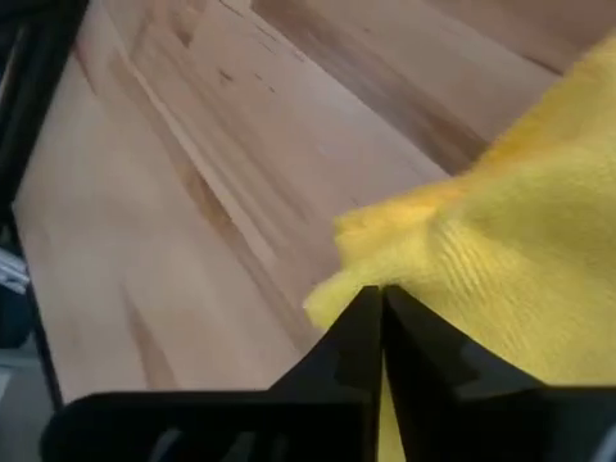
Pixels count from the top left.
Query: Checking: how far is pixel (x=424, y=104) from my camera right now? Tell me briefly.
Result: 15.3 centimetres, roughly.
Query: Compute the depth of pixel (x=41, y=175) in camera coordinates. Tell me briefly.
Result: Its depth is about 42.2 centimetres.
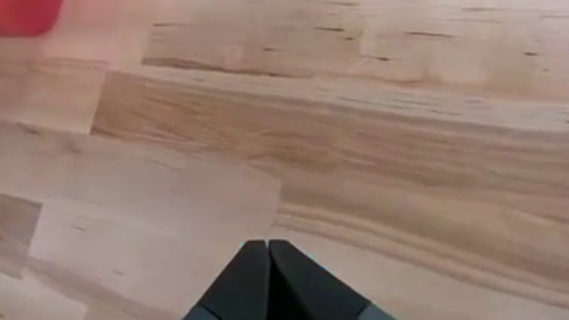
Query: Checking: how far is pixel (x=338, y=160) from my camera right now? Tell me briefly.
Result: 23.0 centimetres, roughly.
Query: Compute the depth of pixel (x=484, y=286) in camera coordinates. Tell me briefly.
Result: Its depth is about 20.1 centimetres.
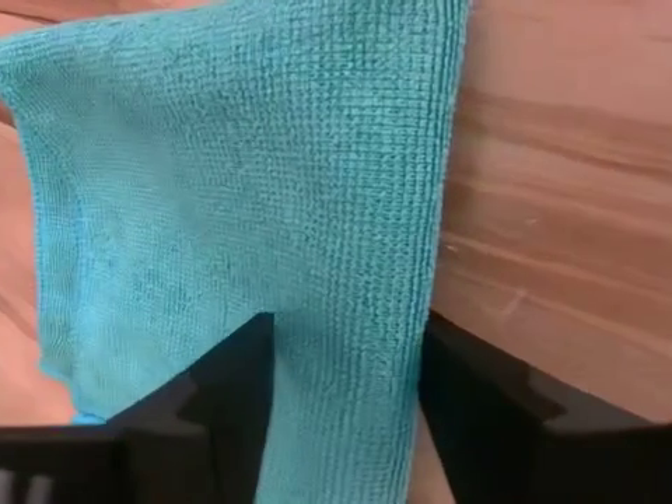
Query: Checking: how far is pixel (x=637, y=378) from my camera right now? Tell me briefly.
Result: 8.8 centimetres, roughly.
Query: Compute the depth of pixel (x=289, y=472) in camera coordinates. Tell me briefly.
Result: Its depth is about 12.5 centimetres.
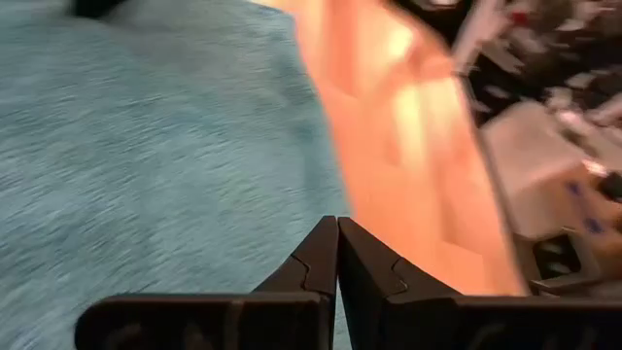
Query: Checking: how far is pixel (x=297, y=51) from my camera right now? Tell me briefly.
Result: 29.5 centimetres, roughly.
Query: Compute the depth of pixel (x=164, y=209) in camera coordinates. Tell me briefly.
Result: Its depth is about 15.6 centimetres.
